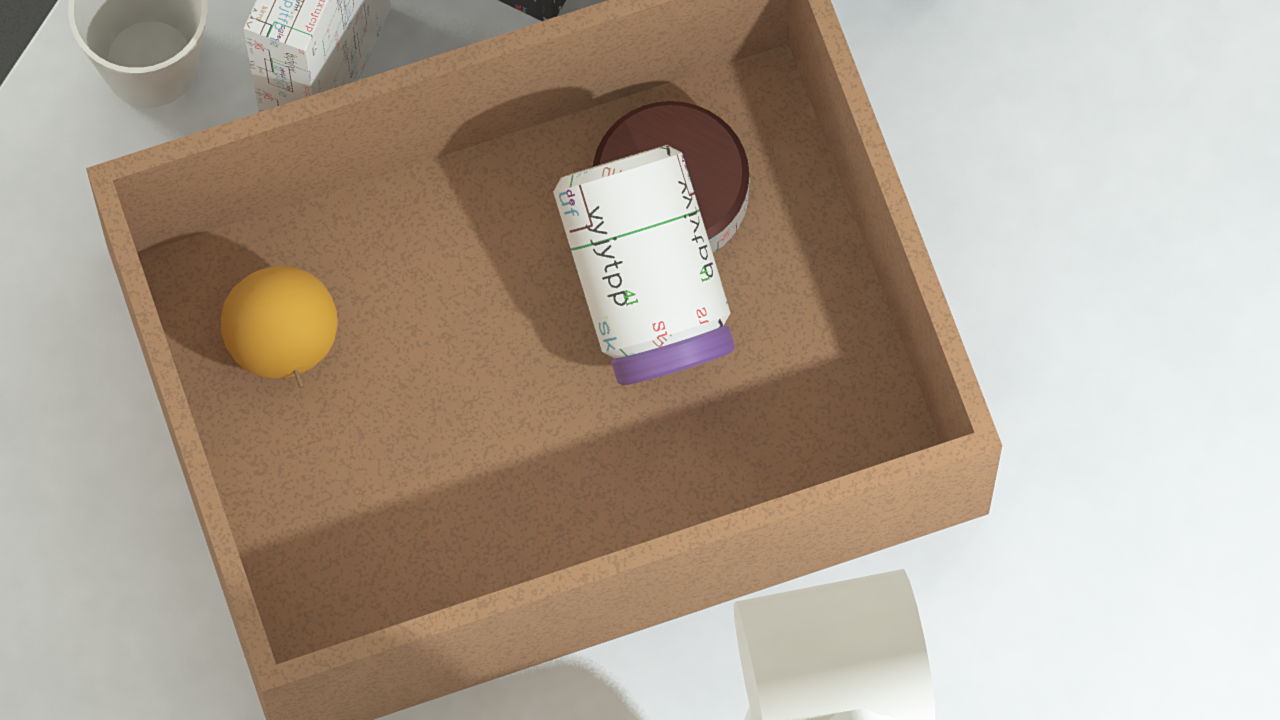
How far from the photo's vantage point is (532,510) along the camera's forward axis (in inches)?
117.88

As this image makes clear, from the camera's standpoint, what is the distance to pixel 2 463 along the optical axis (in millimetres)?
3006

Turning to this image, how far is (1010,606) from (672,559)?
0.212m

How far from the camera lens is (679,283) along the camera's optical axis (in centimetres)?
294.1

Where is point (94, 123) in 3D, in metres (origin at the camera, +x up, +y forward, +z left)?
(0.129, 3.069, 0.299)

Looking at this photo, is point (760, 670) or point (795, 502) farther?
point (795, 502)

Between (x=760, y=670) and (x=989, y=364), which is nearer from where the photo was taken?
(x=760, y=670)

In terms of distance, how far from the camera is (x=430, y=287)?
9.957 feet

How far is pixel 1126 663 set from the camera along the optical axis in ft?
9.744

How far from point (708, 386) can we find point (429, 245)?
0.171m

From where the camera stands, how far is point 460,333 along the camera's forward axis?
3.026m

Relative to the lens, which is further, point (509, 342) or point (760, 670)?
point (509, 342)

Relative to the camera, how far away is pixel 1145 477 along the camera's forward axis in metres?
3.003

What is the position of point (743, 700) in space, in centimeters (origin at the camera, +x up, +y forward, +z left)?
(-18.0, 296.4, -5.5)

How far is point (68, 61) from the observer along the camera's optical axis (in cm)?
308.0

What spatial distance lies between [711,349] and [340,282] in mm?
221

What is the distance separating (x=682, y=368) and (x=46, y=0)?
41.75 inches
